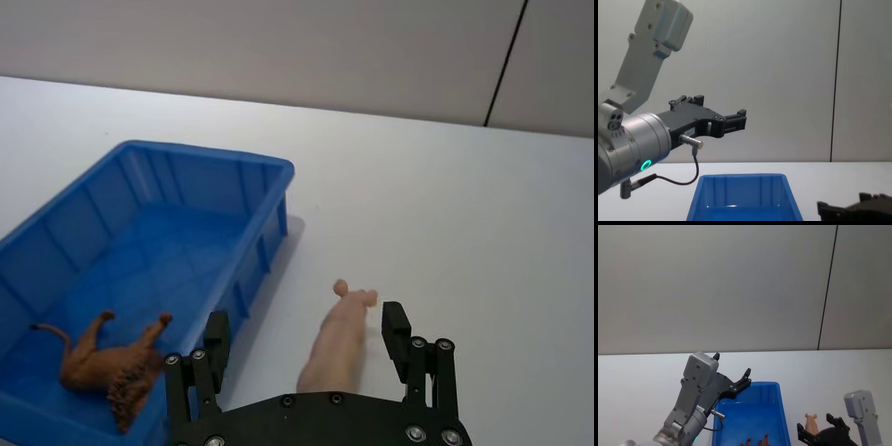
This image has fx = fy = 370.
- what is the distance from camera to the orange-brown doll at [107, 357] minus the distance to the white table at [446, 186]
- roughly -16.2 cm
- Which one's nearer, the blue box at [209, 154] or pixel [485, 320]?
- pixel [485, 320]
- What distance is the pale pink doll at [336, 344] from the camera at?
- roughly 21.6 cm
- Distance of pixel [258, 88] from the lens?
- roughly 55.8 cm
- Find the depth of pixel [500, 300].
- roughly 28.7 cm
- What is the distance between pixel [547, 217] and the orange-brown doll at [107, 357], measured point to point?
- roughly 39.6 cm
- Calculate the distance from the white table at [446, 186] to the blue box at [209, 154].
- roughly 25.1 cm
